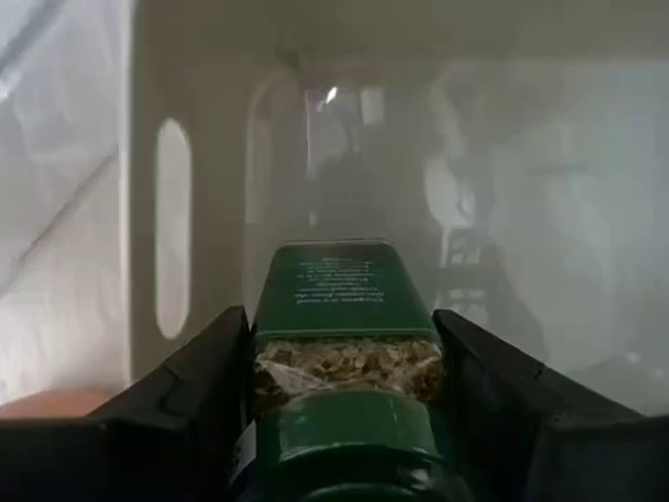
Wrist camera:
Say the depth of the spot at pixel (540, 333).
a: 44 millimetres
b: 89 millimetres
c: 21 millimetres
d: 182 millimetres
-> d
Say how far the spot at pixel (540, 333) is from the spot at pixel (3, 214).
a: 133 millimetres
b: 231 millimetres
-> b
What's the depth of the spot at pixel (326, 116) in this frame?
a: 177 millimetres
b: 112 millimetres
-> a
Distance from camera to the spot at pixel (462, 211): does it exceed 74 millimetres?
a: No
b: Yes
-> b
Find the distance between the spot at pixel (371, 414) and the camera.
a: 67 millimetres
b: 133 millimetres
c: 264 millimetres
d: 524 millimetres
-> a
